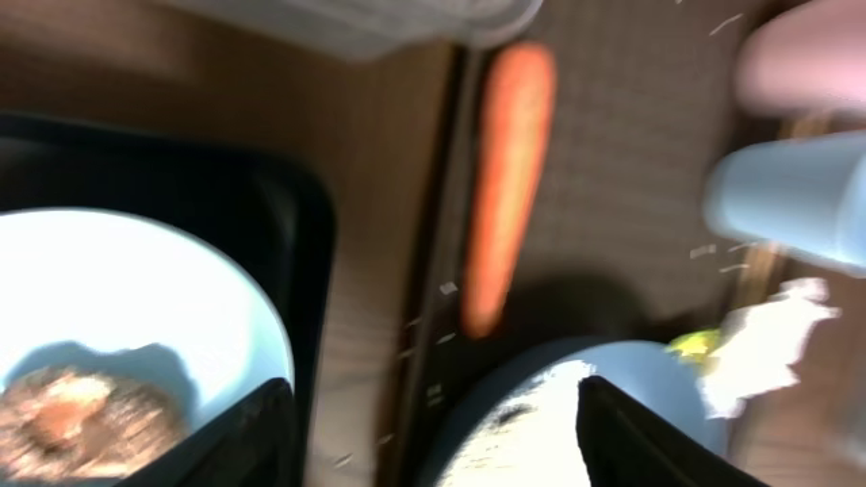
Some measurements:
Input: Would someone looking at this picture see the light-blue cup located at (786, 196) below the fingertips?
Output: No.
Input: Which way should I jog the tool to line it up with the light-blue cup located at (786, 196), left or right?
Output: I'd say right.
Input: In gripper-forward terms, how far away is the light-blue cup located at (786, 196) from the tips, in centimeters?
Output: Approximately 15.7 centimeters.
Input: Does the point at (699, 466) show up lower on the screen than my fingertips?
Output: Yes.
